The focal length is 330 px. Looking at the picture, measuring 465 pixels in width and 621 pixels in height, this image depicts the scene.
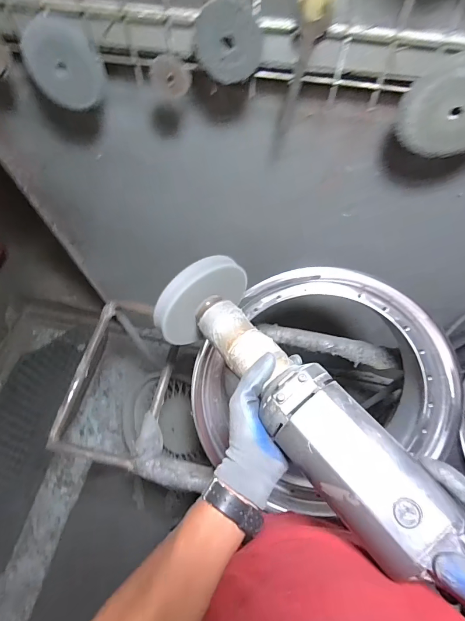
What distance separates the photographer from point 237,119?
0.554m

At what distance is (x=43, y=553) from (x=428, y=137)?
1.537m

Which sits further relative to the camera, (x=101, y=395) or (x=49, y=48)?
(x=101, y=395)

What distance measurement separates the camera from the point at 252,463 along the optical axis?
35.7 cm

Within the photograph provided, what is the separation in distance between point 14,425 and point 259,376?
1237 mm

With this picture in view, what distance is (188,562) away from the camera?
31.3 centimetres

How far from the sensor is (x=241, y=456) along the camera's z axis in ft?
1.180

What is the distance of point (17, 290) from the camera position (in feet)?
4.705

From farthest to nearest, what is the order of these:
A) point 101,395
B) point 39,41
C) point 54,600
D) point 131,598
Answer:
1. point 101,395
2. point 54,600
3. point 39,41
4. point 131,598

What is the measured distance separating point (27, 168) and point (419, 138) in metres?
0.749

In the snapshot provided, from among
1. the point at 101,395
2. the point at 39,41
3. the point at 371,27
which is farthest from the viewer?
the point at 101,395

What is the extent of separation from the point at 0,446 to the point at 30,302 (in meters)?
0.591

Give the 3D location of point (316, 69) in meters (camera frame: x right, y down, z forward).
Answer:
(0.108, -0.309, 0.424)

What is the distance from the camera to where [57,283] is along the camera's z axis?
1502mm

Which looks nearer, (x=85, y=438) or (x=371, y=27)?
(x=371, y=27)

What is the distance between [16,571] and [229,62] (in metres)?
1.519

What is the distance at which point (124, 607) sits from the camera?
29.7 cm

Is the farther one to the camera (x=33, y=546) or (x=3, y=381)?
(x=3, y=381)

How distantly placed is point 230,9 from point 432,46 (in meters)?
0.237

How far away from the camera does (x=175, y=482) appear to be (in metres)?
0.595

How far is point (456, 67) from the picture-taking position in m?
0.389

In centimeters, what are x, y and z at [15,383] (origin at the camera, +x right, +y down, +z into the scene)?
(-89.0, 29.7, 135.2)

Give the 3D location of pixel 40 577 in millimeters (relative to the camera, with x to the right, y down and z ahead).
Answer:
(-624, 866, 1072)
